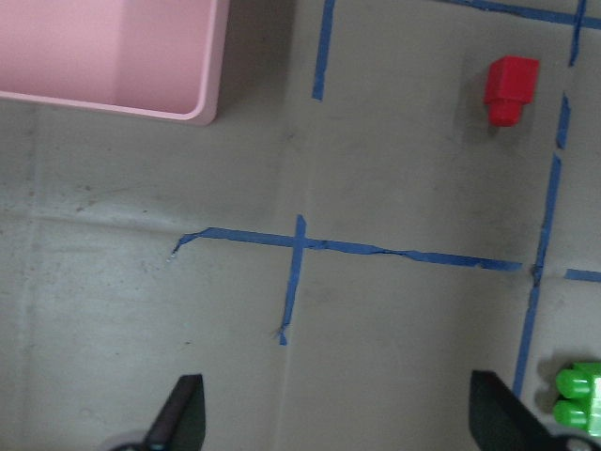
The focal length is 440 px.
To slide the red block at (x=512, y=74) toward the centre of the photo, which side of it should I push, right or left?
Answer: Right.
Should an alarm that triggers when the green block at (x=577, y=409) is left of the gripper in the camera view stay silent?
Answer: Yes.
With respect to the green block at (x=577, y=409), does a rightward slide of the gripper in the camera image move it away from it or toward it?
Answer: Toward it.
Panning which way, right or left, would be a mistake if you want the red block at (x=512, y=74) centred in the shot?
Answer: Left.
